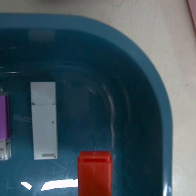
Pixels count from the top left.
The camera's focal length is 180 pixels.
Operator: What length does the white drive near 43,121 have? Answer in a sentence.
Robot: I'd say 2.2in.
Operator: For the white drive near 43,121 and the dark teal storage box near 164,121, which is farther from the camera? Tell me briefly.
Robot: the white drive
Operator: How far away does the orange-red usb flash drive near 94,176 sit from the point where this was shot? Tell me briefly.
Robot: 3.2in from the camera.
